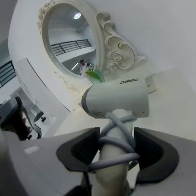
line length the tabletop near x=180, y=98 to the spot at pixel x=162, y=52 (cm)	21.7
the tabletop near x=180, y=98-the spot at pixel x=138, y=87 closer to camera	spot at pixel x=138, y=87
distance camera to the spot at pixel x=133, y=100 (cm)	9.5
